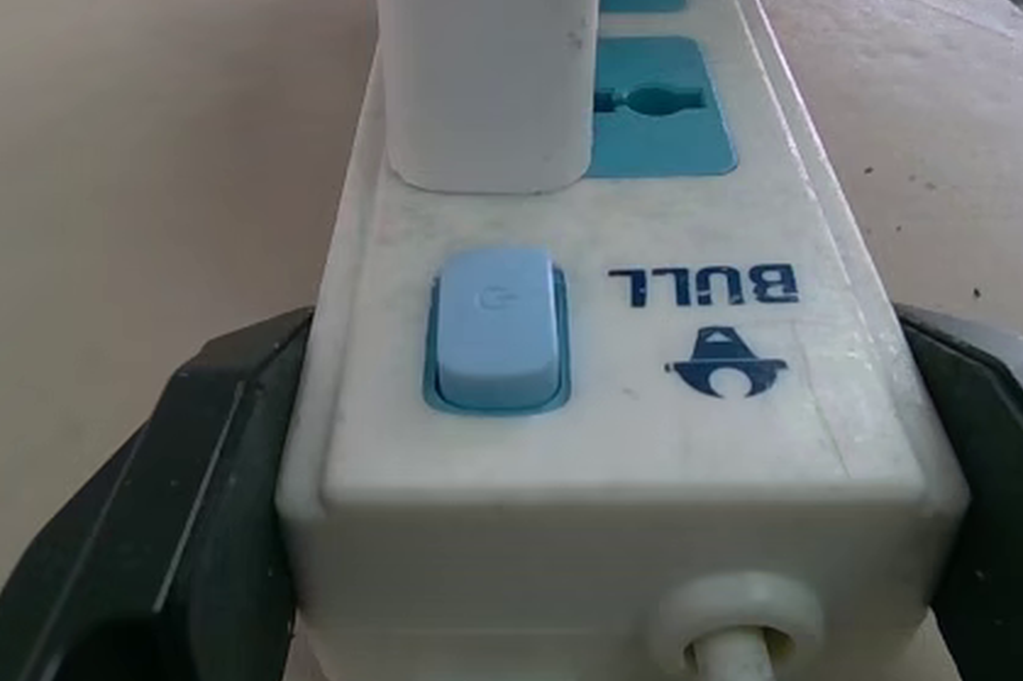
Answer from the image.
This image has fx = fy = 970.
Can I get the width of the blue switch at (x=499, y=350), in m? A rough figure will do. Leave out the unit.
0.01
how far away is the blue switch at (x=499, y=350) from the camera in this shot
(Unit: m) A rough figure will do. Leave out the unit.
0.08
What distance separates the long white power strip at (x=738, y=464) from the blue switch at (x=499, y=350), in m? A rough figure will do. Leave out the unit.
0.02
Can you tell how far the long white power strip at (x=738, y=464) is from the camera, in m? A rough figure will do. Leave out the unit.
0.08
